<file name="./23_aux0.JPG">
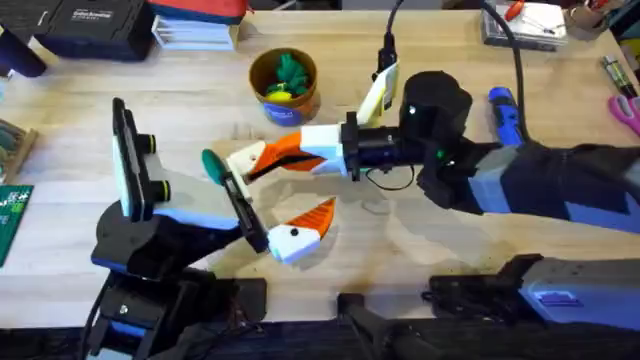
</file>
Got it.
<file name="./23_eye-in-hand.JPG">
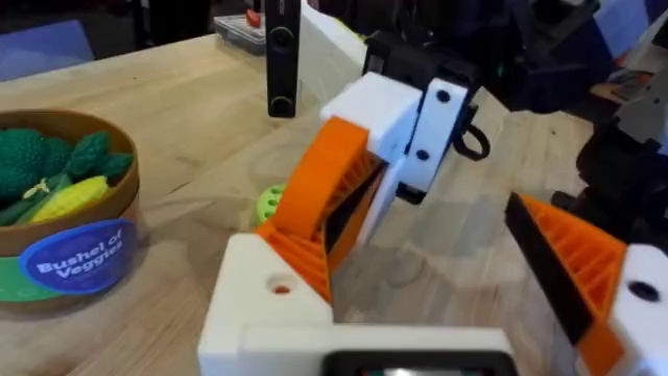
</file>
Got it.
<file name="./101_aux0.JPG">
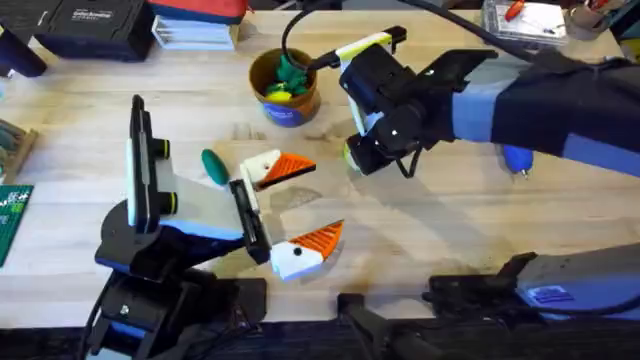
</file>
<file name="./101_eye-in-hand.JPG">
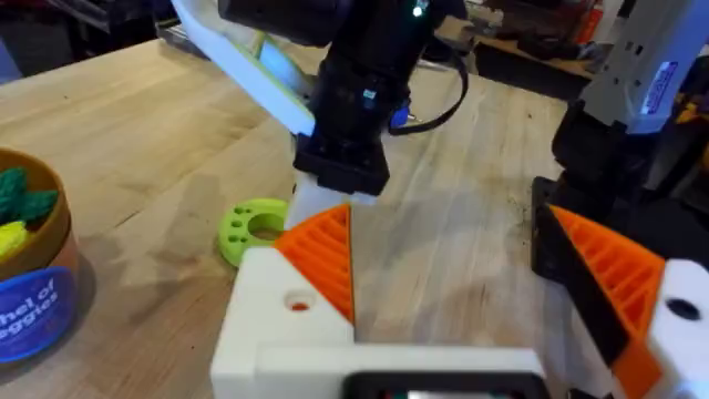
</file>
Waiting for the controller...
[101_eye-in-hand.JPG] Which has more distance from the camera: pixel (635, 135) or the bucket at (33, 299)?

pixel (635, 135)

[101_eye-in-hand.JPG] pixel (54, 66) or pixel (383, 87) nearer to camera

pixel (383, 87)

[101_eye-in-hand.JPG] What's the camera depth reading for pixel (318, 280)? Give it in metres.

roughly 0.120 meters

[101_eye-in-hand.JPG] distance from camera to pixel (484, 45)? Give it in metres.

roughly 1.781 meters

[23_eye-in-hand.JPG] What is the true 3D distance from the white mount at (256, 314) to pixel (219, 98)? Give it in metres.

roughly 0.539 meters

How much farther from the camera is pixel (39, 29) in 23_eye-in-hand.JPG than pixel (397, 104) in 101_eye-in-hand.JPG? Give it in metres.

1.044 meters

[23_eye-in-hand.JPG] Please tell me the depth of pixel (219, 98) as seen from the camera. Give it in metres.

roughly 0.584 meters

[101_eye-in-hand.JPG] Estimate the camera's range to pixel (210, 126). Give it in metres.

roughly 0.542 meters

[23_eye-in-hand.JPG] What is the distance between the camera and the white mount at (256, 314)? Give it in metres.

roughly 0.098 meters

